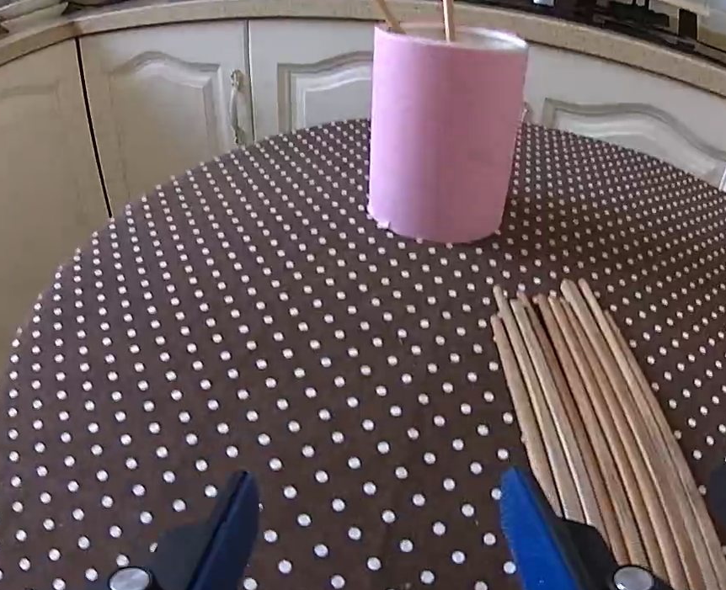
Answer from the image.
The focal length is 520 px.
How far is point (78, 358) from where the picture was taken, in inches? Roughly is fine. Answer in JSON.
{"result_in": 8}

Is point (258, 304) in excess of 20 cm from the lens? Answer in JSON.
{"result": true}

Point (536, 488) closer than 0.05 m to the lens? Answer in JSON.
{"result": false}

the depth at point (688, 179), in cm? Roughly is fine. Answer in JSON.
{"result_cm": 40}

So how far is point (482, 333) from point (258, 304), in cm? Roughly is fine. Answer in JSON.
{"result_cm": 10}

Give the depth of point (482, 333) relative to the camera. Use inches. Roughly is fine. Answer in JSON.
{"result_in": 9}

